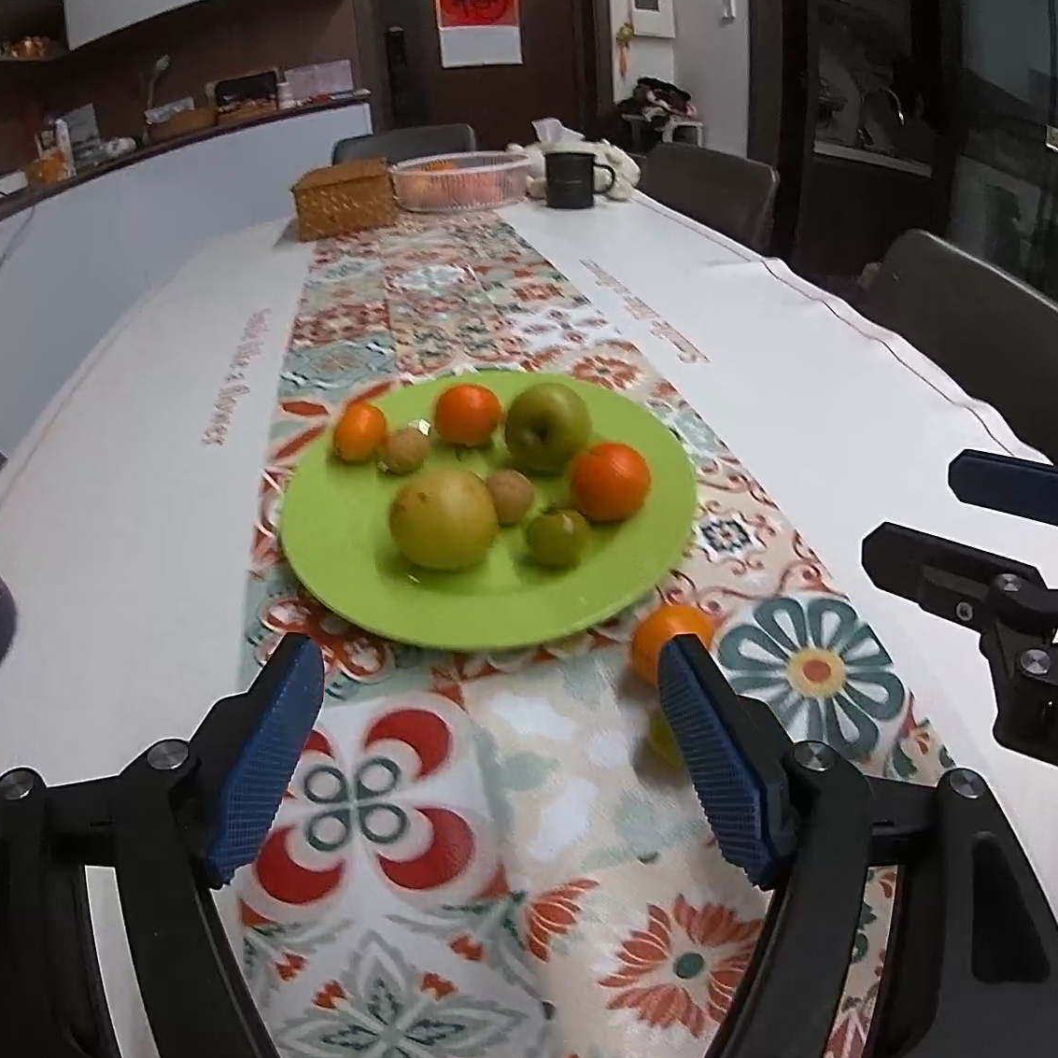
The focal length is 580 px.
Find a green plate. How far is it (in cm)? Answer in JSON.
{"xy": [344, 557], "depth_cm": 27.3}
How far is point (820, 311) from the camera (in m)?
0.521
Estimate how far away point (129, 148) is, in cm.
150.1
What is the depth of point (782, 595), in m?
0.251
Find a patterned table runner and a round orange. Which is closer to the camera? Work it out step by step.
Patterned table runner: at (484, 877), depth ≈ 16.8 cm
Round orange: at (608, 476), depth ≈ 27.2 cm
Compare the depths: 16.8 < 27.2
Answer: patterned table runner
